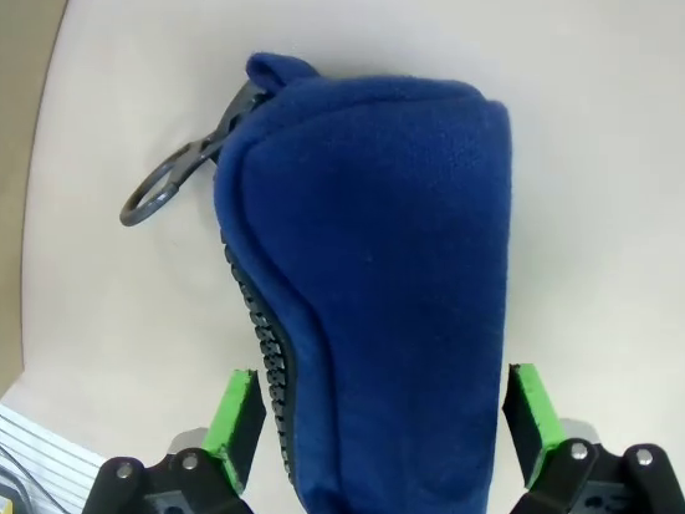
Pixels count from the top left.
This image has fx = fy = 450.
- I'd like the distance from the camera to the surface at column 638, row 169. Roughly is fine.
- 0.16 meters
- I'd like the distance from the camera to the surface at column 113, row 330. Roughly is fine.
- 0.19 meters
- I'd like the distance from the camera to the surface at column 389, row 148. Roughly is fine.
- 0.11 meters
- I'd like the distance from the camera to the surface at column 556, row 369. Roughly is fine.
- 0.20 meters
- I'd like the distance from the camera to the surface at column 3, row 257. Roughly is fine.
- 0.16 meters
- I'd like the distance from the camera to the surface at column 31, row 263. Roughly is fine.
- 0.18 meters
